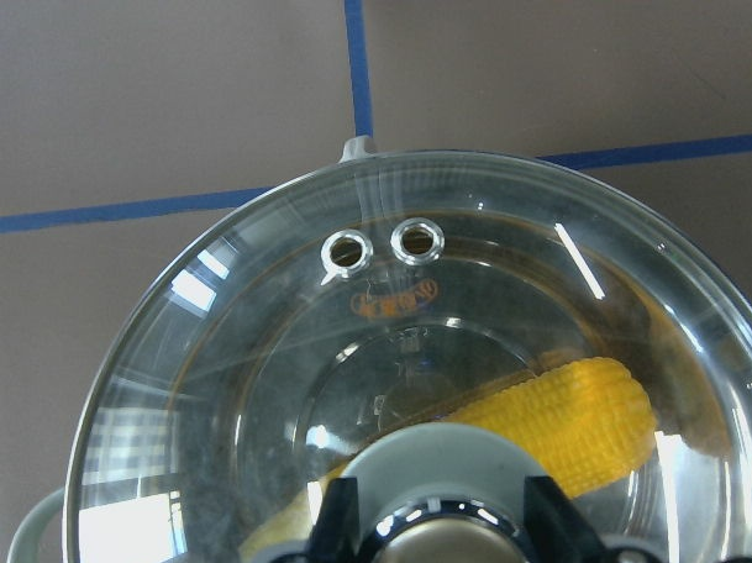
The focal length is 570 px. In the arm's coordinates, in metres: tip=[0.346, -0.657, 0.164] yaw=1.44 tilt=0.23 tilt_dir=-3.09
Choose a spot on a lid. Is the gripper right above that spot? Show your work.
Lid: pixel (388, 284)
Where the gripper would land: (441, 507)
Offset right in the picture ≈ -0.020 m
Offset up in the picture ≈ 0.077 m
Picture right, in the arm's axes = (cos(yaw), sin(yaw)) = (cos(1.44), sin(1.44)) = (0.130, 0.991)
Picture up, in the arm's axes = (-sin(yaw), cos(yaw)) = (-0.991, 0.130)
Move = offset right * picture right + offset up * picture up = -0.020 * (0.130, 0.991) + 0.077 * (-0.991, 0.130) = (-0.079, -0.010) m
Goal = tip + move = (0.346, -0.657) + (-0.079, -0.010) = (0.267, -0.667) m
Distance to move = sqrt((-0.079)^2 + (-0.010)^2) = 0.080 m
Lined up (within 0.02 m)? 0.080 >= 0.02, so no
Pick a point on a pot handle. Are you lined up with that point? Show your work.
Pot handle: pixel (22, 554)
Where the gripper would land: (441, 507)
Offset right in the picture ≈ -0.149 m
Offset up in the picture ≈ -0.026 m
Picture right, in the arm's axes = (cos(yaw), sin(yaw)) = (cos(1.44), sin(1.44)) = (0.130, 0.991)
Picture up, in the arm's axes = (-sin(yaw), cos(yaw)) = (-0.991, 0.130)
Move = offset right * picture right + offset up * picture up = -0.149 * (0.130, 0.991) + (-0.026) * (-0.991, 0.130) = (0.006, -0.151) m
Goal = tip + move = (0.346, -0.657) + (0.006, -0.151) = (0.352, -0.808) m
Distance to move = sqrt(0.006^2 + (-0.151)^2) = 0.151 m
Lined up (within 0.02 m)? 0.151 >= 0.02, so no
